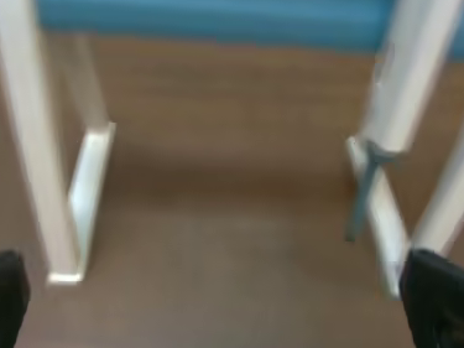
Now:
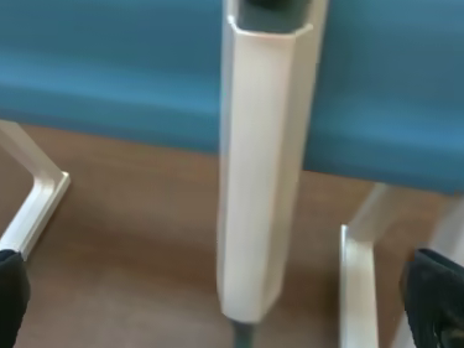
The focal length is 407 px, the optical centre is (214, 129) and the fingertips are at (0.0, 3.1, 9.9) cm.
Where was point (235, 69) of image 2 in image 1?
out of view
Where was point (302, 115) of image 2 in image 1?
[462, 5]
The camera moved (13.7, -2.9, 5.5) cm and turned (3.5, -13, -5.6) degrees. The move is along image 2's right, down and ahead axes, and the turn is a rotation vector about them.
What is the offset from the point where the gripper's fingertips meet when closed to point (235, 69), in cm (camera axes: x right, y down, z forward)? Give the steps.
In image 1: out of view, so can't triangulate
Depth by eye ≈ 10.8 cm
Right of the camera = (x - centre x) · depth / focal length = (235 - 214) · 10.8 / 407 = 0.6 cm
Down from the camera = (y - centre y) · depth / focal length = (69 - 129) · 10.8 / 407 = -1.6 cm
From the fingertips = (right, down, depth) - fingertips = (0.6, -1.6, 10.8) - (0.0, 3.1, 9.9) = (0.6, -4.7, 0.9) cm
Between the fingers? no
